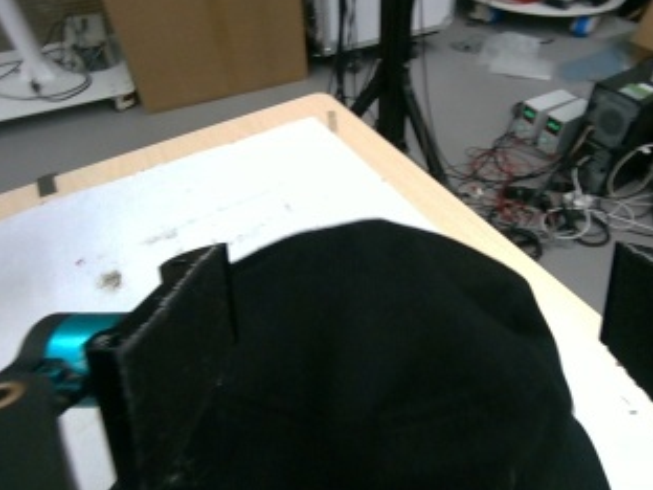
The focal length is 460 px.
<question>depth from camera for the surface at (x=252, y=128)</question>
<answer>I'd estimate 71.5 cm.</answer>
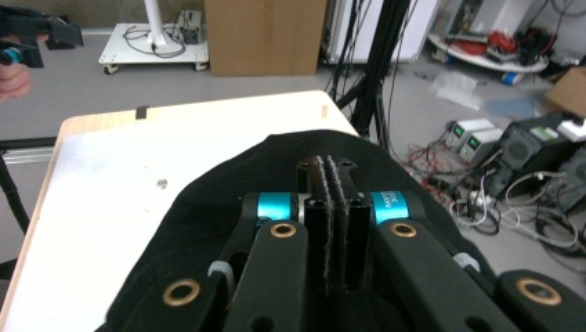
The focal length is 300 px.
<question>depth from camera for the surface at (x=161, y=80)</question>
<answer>I'd estimate 199.9 cm.</answer>
